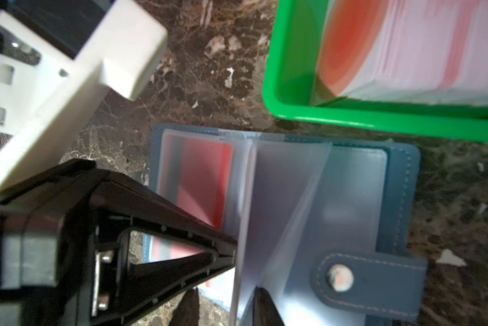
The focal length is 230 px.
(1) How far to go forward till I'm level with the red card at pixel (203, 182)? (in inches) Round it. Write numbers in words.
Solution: three inches
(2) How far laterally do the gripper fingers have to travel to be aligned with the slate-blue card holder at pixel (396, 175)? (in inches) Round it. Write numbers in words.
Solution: right three inches
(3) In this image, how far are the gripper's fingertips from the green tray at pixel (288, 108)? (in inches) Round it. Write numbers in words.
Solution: three inches
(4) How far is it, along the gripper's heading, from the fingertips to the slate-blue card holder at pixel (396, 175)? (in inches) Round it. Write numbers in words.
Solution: one inch
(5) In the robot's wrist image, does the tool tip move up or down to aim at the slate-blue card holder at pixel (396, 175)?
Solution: up
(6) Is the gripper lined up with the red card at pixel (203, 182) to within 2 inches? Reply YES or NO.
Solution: YES
